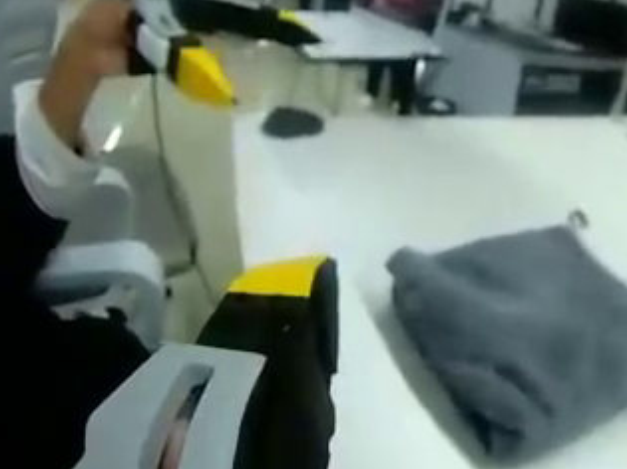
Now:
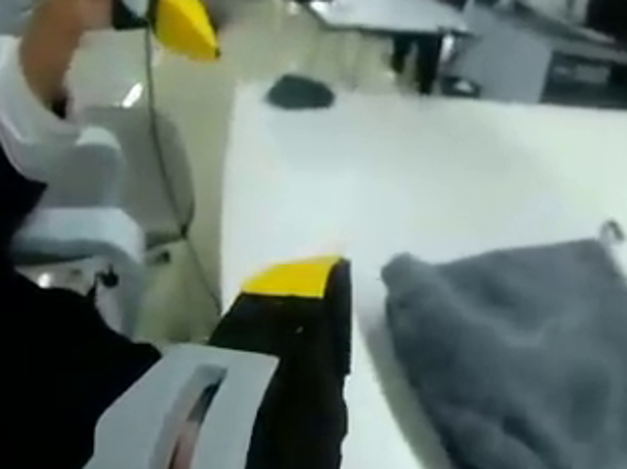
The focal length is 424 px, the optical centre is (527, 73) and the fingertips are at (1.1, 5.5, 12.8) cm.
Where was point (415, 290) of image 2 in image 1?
[416, 275]
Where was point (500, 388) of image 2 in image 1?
[494, 347]
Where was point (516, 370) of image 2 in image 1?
[506, 332]
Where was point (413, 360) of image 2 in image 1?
[420, 331]
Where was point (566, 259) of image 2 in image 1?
[539, 242]
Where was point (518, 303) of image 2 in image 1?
[502, 279]
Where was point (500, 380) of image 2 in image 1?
[493, 340]
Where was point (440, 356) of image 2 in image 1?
[443, 326]
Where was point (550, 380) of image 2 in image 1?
[534, 337]
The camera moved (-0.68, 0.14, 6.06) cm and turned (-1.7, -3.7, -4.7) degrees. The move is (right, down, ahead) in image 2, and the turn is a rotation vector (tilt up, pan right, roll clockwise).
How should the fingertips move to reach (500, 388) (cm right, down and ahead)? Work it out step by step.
Same point in image 1: (494, 347)
Lens distortion: too large to triangulate
Estimated depth ≈ 17.0 cm
Right of the camera ≈ -1.4 cm
Down from the camera ≈ 16.0 cm
From the fingertips = (right, down, depth) - fingertips = (-1.4, 16.0, 17.0) - (1.1, 5.5, 12.8) = (-2.5, 10.5, 4.2) cm
Is that point where the fingertips would close? no
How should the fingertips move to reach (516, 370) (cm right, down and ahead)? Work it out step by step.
Same point in image 1: (506, 332)
Lens distortion: too large to triangulate
Estimated depth ≈ 18.6 cm
Right of the camera ≈ -0.6 cm
Down from the camera ≈ 16.0 cm
From the fingertips = (right, down, depth) - fingertips = (-0.6, 16.0, 18.6) - (1.1, 5.5, 12.8) = (-1.7, 10.5, 5.8) cm
Is that point where the fingertips would close? no
